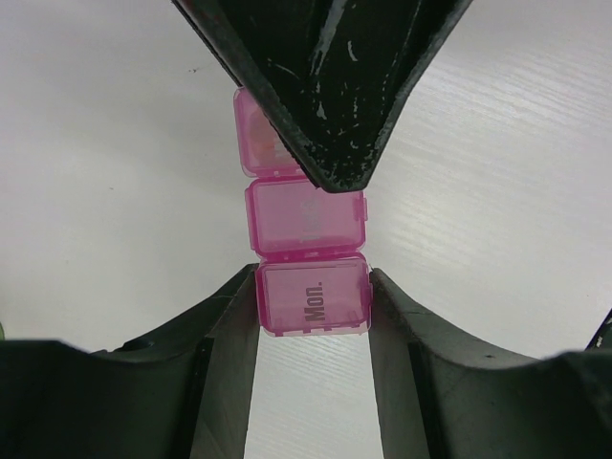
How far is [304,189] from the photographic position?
0.407 feet

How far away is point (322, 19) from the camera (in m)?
0.062

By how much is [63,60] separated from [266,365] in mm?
221

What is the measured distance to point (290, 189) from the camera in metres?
0.125

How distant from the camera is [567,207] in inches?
7.91

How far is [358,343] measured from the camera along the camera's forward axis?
23.0 cm

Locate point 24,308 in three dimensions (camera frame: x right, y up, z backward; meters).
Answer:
(-0.196, -0.053, -0.252)

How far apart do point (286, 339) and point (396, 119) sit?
18.1cm

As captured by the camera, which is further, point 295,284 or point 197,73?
point 197,73

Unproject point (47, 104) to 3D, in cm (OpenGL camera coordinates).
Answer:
(-15.9, 7.6, -22.2)

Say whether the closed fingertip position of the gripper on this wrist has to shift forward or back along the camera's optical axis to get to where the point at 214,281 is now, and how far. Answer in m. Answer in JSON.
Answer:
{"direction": "forward", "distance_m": 0.083}

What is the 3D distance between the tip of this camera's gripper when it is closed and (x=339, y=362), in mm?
107

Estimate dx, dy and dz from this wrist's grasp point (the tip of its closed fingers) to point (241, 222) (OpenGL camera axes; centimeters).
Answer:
(-4.2, 2.4, -7.4)

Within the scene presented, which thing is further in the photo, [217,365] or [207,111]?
[207,111]

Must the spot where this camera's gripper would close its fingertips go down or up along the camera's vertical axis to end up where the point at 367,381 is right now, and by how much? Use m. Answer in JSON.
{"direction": "down", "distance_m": 0.076}

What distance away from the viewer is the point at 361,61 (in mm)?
71

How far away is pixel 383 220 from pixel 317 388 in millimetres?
116

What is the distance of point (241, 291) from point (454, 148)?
0.146 m

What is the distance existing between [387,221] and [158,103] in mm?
149

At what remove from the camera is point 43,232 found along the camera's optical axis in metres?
0.239

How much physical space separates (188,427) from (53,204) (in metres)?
0.227

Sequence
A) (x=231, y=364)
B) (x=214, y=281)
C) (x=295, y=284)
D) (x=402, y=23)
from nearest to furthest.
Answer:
(x=402, y=23), (x=231, y=364), (x=295, y=284), (x=214, y=281)

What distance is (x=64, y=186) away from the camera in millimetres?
232

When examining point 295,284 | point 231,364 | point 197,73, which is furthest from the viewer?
point 197,73

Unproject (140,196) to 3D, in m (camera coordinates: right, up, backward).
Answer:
(-0.104, 0.021, -0.227)

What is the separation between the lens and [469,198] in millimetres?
206
